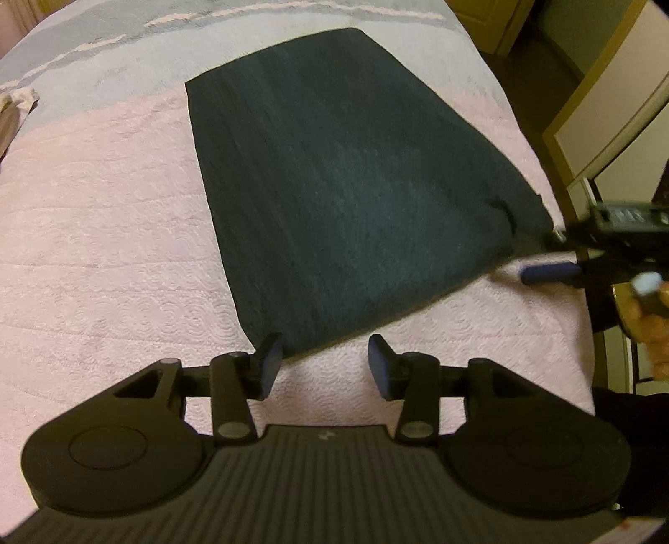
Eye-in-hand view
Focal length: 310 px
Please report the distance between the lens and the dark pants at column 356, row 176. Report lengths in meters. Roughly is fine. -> Along the camera's viewing axis, the dark pants at column 356, row 176 are 0.24 meters out.
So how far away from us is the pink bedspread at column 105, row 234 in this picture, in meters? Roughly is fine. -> The distance between the camera and the pink bedspread at column 105, row 234 comes out to 0.24 meters.
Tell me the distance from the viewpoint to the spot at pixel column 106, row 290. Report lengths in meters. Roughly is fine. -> The estimated depth of the spot at pixel column 106, row 290 from the camera is 0.22 meters.
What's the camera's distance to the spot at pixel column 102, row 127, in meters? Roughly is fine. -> The camera sees the spot at pixel column 102, row 127 at a depth of 0.28 meters.
